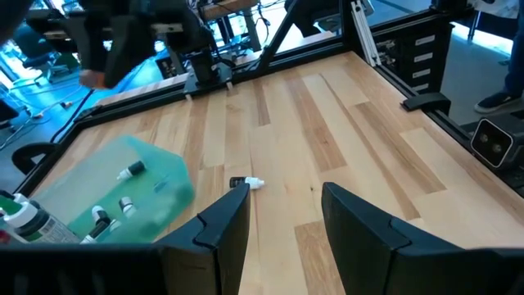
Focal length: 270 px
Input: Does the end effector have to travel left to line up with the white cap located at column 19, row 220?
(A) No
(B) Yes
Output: B
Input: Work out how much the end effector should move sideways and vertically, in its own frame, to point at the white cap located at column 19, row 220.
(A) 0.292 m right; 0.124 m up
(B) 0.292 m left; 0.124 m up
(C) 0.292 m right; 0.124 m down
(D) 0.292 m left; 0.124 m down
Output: D
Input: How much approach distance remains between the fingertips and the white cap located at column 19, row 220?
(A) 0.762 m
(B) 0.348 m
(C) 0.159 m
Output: C
